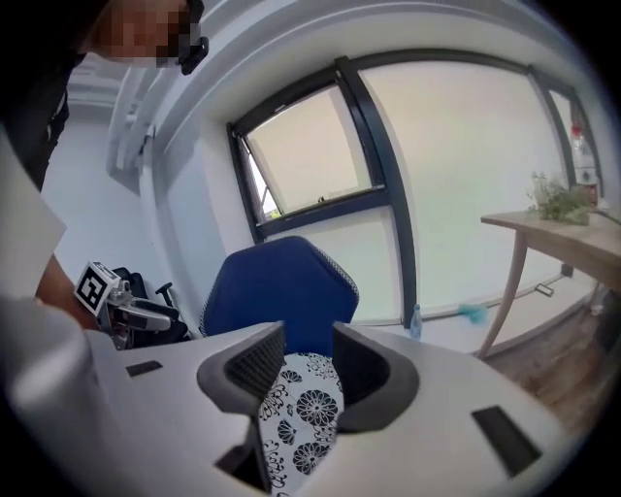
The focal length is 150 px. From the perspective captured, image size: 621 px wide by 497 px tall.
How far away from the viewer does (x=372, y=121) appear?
1.831 ft

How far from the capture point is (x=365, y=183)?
0.748 m

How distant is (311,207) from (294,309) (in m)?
0.608

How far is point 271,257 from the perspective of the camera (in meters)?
0.416

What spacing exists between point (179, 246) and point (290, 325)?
1.174 m

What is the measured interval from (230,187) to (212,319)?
79.2 centimetres

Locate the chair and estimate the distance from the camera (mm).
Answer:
[276,287], 396 mm

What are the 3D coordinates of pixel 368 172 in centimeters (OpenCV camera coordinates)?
(31.1, -40.5, 72.2)

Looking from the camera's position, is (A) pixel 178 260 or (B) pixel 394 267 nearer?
(B) pixel 394 267

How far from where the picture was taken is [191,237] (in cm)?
85.4

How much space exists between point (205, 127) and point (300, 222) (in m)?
0.884

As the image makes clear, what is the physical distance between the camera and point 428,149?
0.542 metres

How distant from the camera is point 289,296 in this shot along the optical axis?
39.2cm

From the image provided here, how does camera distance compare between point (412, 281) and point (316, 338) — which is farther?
point (412, 281)

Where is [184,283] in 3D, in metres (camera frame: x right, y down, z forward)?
(-1.152, 0.343, 1.073)

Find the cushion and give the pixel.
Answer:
(307,417)

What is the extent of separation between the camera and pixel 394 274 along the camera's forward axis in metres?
0.771

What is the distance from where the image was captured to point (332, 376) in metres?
0.294

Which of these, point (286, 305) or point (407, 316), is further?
point (407, 316)
